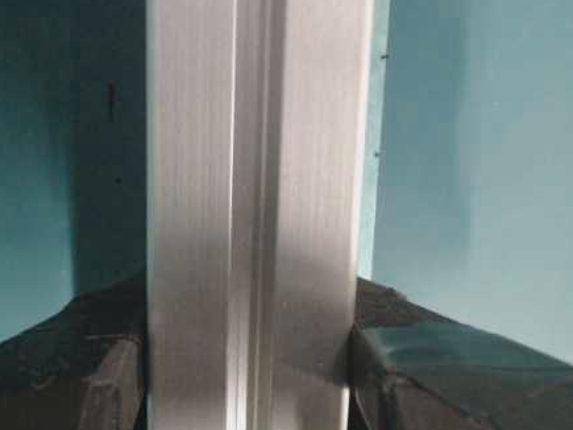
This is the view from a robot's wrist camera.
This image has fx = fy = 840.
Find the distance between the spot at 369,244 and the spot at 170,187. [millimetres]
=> roughly 77 millimetres
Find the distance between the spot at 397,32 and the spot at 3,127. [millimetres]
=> roughly 81 millimetres
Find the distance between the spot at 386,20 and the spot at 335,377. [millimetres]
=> roughly 82 millimetres
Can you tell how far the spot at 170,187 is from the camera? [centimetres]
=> roughly 11.0 centimetres
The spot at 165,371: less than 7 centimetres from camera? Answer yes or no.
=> no
